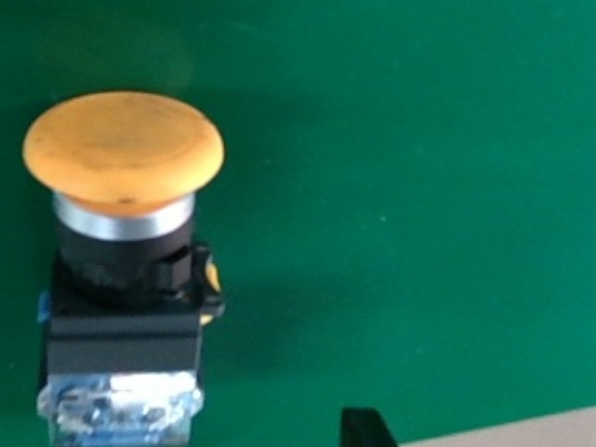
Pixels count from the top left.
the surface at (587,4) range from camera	7 in
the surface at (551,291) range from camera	8 in
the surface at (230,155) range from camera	7 in
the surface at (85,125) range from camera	6 in
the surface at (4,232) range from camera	6 in
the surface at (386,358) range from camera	8 in
